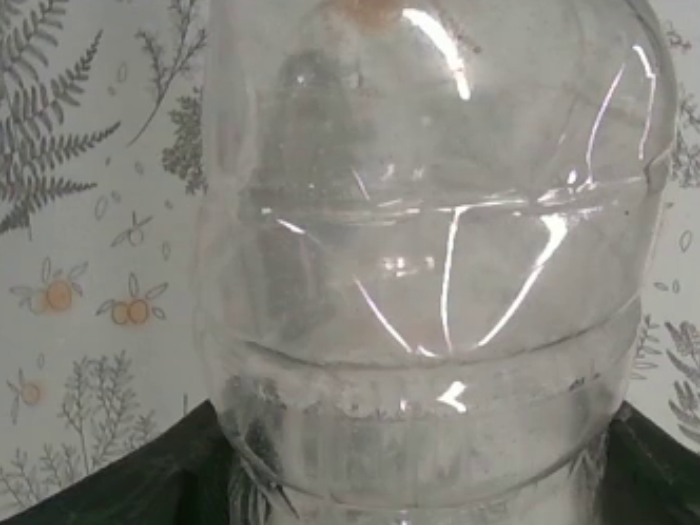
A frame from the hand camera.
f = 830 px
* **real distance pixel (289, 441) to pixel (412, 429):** 14 mm.
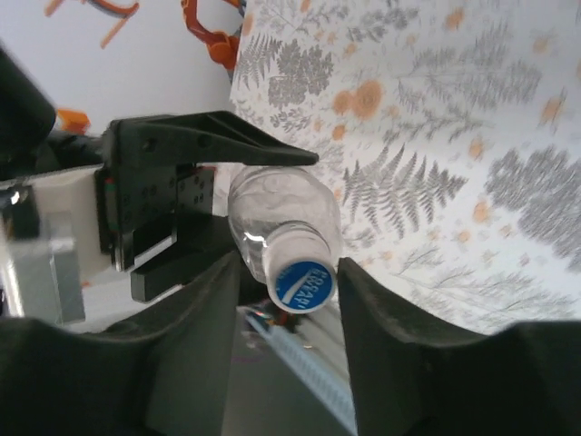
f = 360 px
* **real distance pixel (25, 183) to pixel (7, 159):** 87 mm.
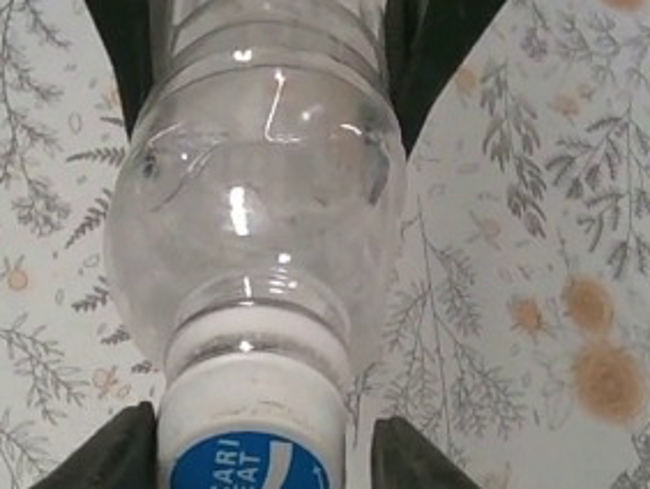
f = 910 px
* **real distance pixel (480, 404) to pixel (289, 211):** 296 mm.
